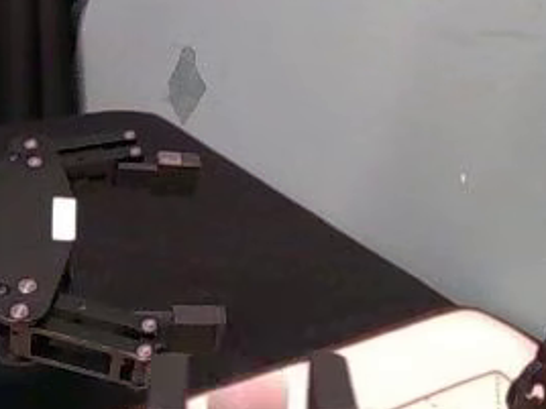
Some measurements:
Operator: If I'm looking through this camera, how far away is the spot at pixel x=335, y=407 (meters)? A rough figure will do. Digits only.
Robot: 0.15
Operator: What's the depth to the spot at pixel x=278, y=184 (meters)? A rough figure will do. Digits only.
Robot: 0.67
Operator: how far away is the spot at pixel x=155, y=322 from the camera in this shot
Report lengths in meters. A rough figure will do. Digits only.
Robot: 0.27
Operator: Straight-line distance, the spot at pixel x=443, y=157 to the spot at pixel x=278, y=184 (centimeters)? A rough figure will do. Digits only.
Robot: 19
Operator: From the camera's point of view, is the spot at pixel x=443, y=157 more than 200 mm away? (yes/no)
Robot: Yes.
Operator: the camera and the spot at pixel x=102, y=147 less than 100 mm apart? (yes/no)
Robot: No.
